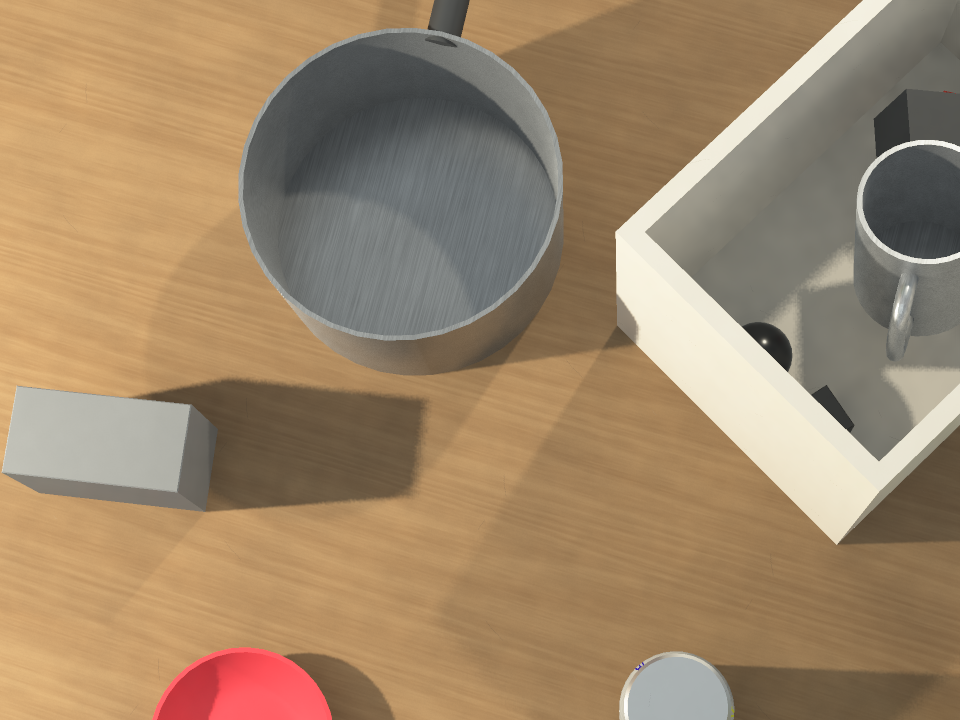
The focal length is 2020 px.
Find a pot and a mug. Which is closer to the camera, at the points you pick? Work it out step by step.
Pot: at (406, 197), depth: about 134.8 cm
Mug: at (913, 226), depth: about 121.7 cm
Compare the depths: 121.7 < 134.8
Answer: mug
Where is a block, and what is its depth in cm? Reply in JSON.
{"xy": [110, 448], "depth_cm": 124.2}
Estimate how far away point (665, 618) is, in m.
1.280
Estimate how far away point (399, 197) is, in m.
1.348
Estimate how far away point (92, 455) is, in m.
1.242
